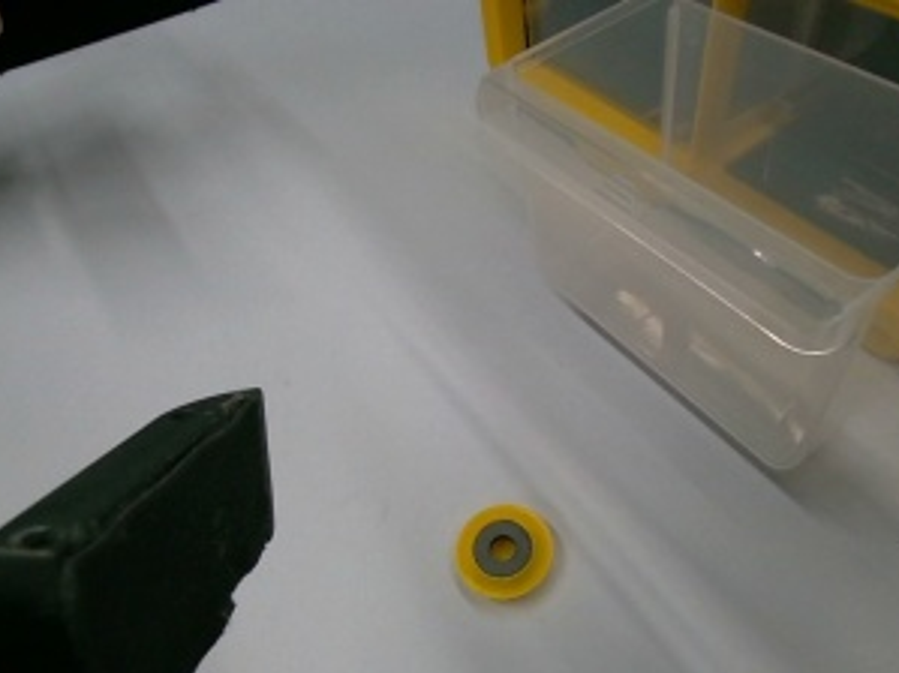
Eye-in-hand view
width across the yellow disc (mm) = 29
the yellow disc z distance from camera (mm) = 203
